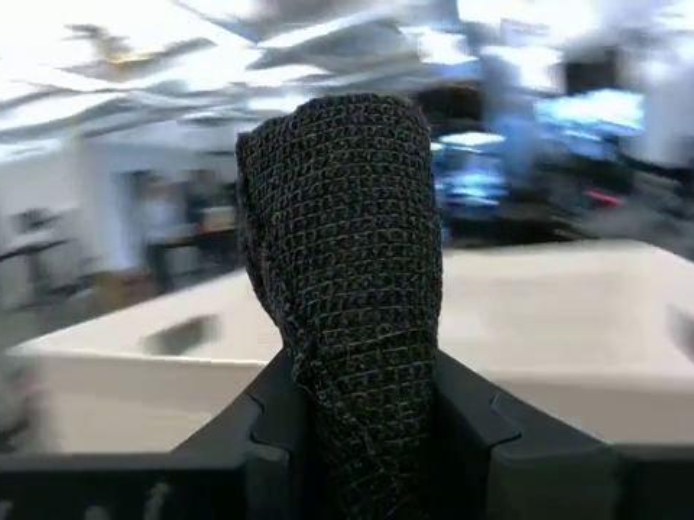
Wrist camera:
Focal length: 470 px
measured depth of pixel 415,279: 83 millimeters
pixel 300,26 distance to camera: 4410 millimeters
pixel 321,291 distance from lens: 81 millimeters
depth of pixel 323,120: 87 millimeters
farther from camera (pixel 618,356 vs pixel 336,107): pixel 618,356
